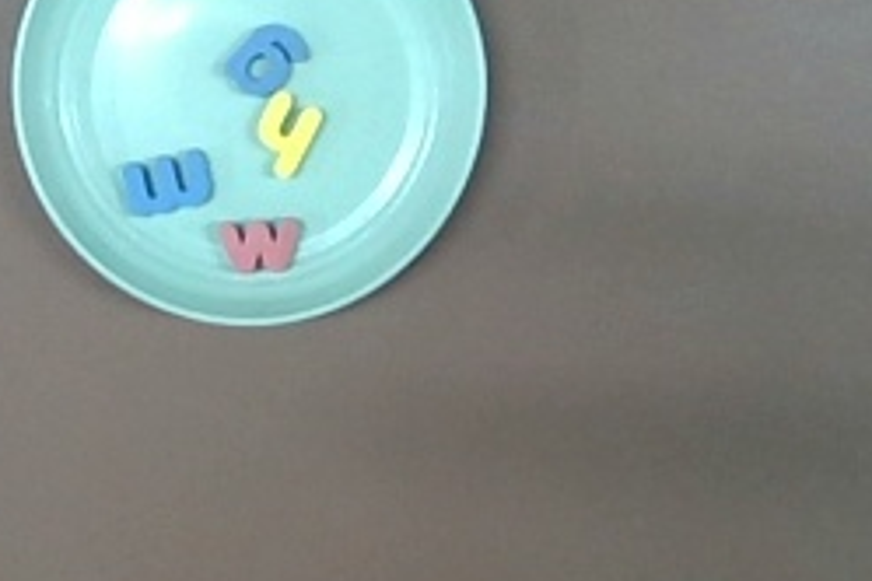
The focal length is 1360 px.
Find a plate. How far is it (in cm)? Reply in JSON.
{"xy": [246, 82], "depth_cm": 58.4}
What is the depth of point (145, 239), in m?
0.602
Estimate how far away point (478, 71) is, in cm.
56.9
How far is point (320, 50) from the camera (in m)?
0.588
